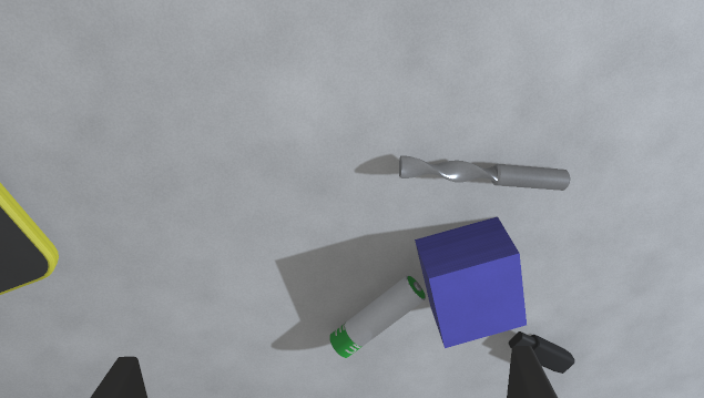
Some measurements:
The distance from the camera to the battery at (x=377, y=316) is 10.6 in.
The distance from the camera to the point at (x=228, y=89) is 8.5 in.
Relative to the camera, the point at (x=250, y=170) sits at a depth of 9.2 in.
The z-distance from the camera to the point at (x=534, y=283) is 11.4 in.
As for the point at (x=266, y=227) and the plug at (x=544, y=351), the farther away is the plug at (x=544, y=351).
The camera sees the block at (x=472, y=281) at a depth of 9.6 in.
